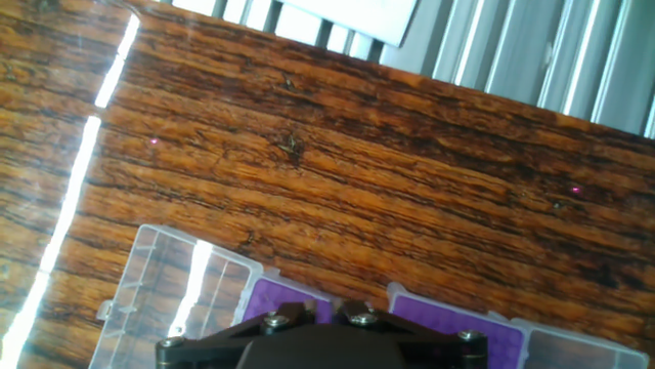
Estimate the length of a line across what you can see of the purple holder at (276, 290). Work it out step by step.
Actual size: about 5.0 cm
Edges: (251, 295), (330, 299)
Apparent size = sqrt((330 - 251)^2 + (299 - 295)^2) = 79 px
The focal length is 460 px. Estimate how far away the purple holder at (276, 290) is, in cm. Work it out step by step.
Depth = focal length * actual size / apparent size = 460 * 5.0 / 79 = 29.1 cm
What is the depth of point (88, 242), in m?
0.338
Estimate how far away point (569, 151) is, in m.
0.332
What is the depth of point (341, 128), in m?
0.338
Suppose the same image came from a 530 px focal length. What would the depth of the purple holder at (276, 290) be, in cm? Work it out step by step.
Depth = focal length * actual size / apparent size = 530 * 5.0 / 79 = 33.5 cm
